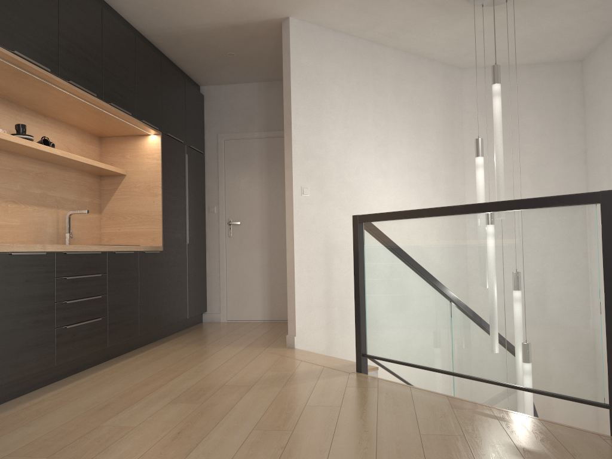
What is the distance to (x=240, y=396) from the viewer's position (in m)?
2.87

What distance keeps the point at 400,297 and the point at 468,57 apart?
10.8ft

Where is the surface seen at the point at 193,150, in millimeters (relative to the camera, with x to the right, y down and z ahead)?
(-1207, -846, 5708)

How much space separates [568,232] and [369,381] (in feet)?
4.70

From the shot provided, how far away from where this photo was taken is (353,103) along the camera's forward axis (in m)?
4.73

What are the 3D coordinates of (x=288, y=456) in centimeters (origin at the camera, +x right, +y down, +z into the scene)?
(-6, 86, 202)

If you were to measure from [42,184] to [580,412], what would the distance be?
5.47 metres

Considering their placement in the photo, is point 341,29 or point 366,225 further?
point 341,29

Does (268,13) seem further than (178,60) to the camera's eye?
No

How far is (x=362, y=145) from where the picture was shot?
15.7 ft

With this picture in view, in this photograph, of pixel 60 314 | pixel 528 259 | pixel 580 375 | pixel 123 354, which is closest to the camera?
pixel 580 375

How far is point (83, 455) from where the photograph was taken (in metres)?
2.07

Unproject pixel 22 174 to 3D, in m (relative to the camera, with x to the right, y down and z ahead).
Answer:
(-2.06, -0.40, 3.84)

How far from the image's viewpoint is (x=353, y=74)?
4748 mm

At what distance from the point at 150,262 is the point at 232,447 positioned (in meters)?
2.71

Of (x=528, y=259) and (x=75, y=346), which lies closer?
(x=528, y=259)

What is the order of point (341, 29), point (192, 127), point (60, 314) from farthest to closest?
1. point (192, 127)
2. point (341, 29)
3. point (60, 314)

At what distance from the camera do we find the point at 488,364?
2641mm

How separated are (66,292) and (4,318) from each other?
56 centimetres

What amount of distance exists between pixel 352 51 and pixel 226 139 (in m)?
1.93

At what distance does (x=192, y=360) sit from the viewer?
387cm

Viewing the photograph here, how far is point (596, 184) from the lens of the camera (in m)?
5.26

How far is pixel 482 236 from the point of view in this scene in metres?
2.67
